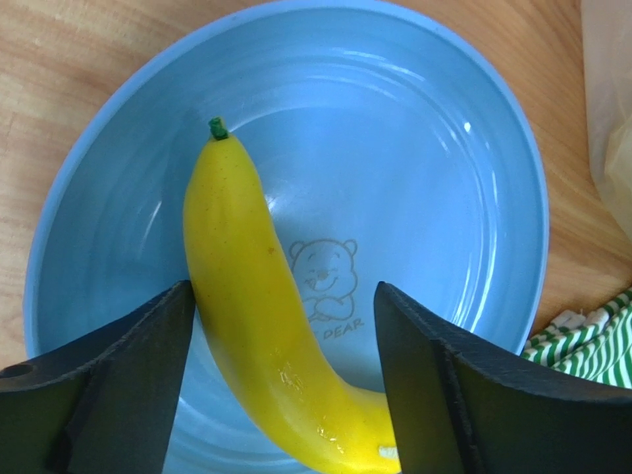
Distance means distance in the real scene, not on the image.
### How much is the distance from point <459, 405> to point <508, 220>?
about 134 mm

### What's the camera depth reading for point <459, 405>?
about 78 mm

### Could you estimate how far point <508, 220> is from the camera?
about 193 mm

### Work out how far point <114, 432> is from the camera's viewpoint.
about 79 mm

